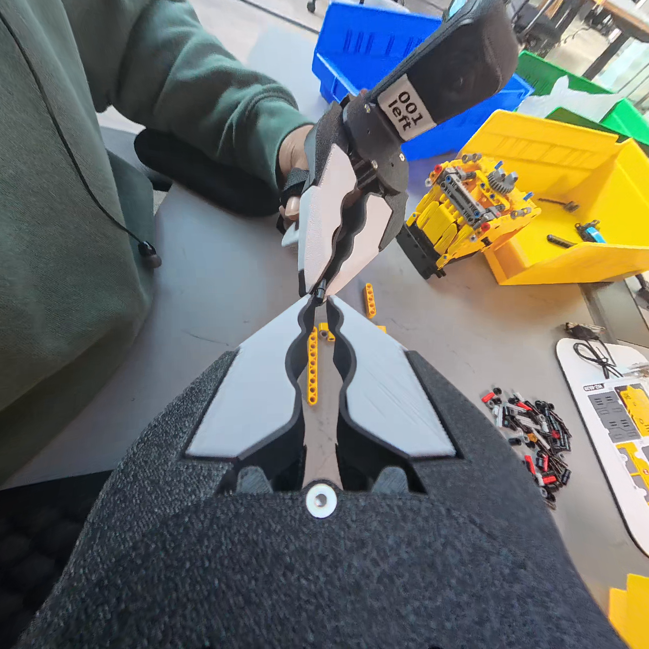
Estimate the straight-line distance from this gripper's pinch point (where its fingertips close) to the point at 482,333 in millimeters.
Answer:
254

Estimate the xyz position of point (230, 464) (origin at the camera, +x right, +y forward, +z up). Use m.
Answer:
(-0.021, 0.062, -0.032)

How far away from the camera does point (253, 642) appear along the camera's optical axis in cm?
3.7

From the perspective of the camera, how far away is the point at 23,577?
0.137 meters

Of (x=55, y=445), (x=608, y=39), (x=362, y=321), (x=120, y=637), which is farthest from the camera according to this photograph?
(x=608, y=39)

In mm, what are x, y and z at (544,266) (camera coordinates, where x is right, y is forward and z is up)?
(256, 318, 67)

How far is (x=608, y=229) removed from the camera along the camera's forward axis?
0.454 m

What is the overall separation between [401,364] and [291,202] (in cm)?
14.3

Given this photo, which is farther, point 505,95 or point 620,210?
point 620,210

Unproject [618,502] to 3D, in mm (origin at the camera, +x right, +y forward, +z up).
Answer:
(289, 268, -175)

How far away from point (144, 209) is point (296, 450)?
0.269 m

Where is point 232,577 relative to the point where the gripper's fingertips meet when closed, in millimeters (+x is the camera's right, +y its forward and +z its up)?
(-14, -110, -54)

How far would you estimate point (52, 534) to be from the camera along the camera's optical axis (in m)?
0.147

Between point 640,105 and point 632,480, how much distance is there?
5.772m

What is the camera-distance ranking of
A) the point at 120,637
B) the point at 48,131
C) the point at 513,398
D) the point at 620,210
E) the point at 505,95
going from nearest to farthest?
the point at 120,637 → the point at 48,131 → the point at 513,398 → the point at 505,95 → the point at 620,210

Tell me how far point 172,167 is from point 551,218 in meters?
0.578

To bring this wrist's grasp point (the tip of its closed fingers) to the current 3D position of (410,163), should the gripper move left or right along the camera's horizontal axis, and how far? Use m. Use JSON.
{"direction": "right", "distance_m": 0.140}

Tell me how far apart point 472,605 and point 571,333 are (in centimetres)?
45.1

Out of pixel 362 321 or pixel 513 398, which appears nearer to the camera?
pixel 362 321

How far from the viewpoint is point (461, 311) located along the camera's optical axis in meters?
0.331

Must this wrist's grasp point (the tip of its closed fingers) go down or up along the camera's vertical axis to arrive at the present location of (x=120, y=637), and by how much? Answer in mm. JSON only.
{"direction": "down", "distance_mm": 57}

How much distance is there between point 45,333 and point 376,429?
6.99 inches

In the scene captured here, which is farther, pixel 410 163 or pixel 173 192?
pixel 410 163

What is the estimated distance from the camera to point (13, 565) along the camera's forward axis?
13.8 cm

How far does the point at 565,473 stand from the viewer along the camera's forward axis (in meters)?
0.265

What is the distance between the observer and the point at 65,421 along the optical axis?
182mm

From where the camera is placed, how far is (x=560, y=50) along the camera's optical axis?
3.327 meters
